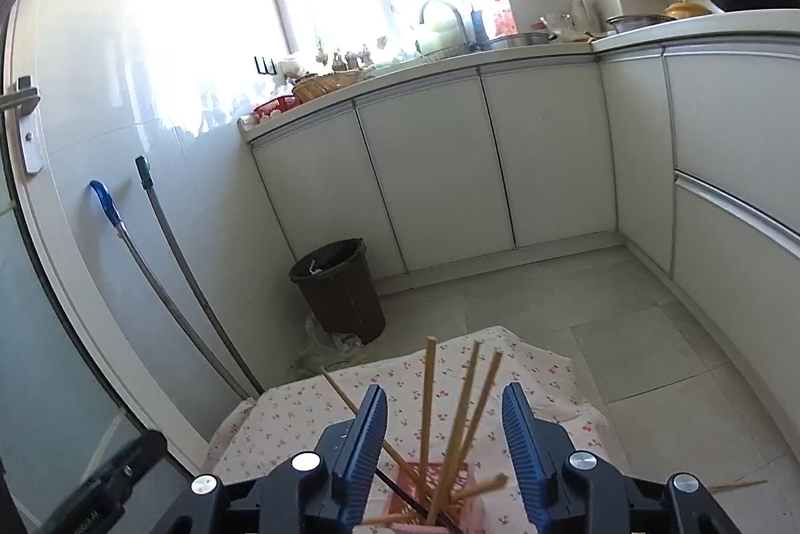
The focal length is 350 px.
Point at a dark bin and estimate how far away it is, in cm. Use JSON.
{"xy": [335, 282], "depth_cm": 97.2}
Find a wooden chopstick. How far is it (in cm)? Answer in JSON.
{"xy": [446, 481], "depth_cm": 28.1}
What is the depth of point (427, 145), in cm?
102.6
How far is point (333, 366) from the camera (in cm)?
99.4
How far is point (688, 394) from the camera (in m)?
0.646
